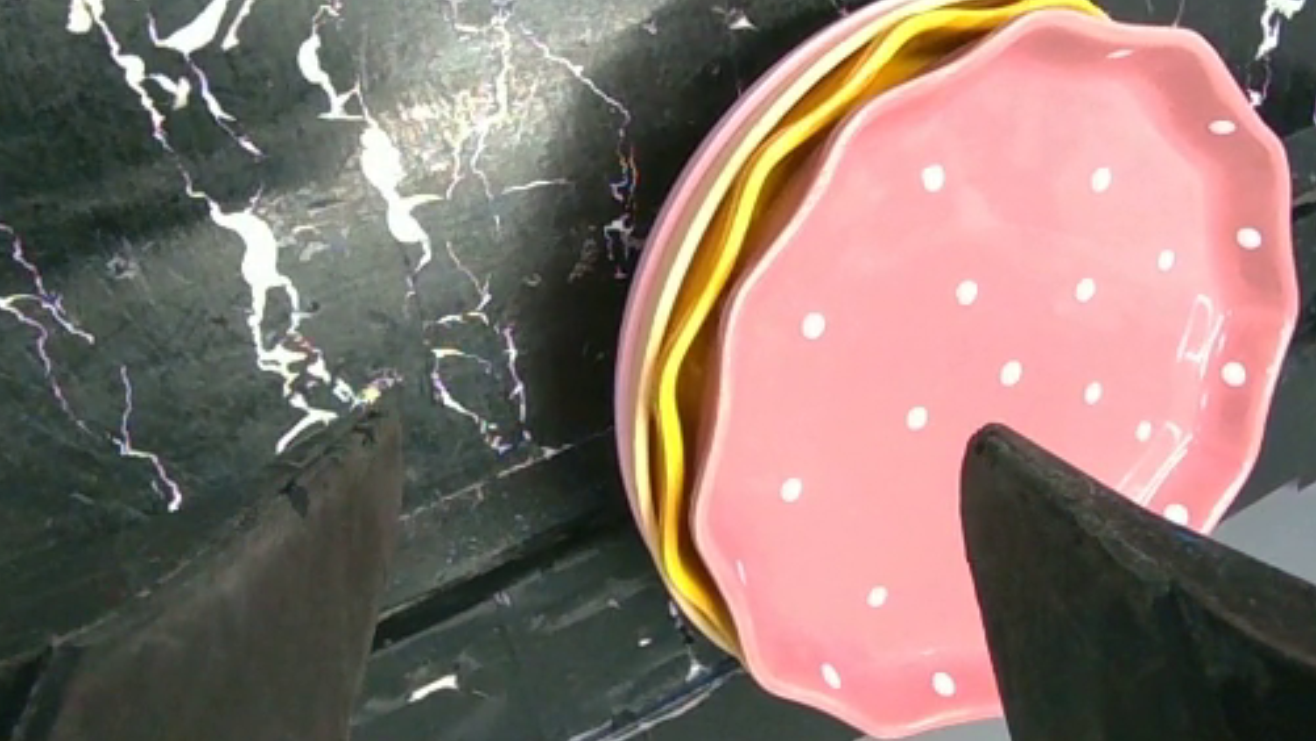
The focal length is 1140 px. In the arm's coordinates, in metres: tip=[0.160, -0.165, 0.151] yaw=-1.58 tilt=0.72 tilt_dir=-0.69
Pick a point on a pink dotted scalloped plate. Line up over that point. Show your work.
Pink dotted scalloped plate: at (1020, 274)
Spot straight below the gripper: (396, 206)
Offset right in the picture ≈ 0.146 m
Offset up in the picture ≈ -0.025 m
Picture right, in the arm's axes = (cos(yaw), sin(yaw)) = (cos(-1.58), sin(-1.58)) = (-0.009, -1.000)
Picture up, in the arm's axes = (-sin(yaw), cos(yaw)) = (1.000, -0.009)
Move = offset right * picture right + offset up * picture up = 0.146 * (-0.009, -1.000) + (-0.025) * (1.000, -0.009) = (-0.026, -0.146) m
Target = tip + move = (0.160, -0.165) + (-0.026, -0.146) = (0.134, -0.311) m
Length of the move = sqrt((-0.026)^2 + (-0.146)^2) = 0.148 m
Lined up already (within 0.02 m)? 0.148 >= 0.02, so no
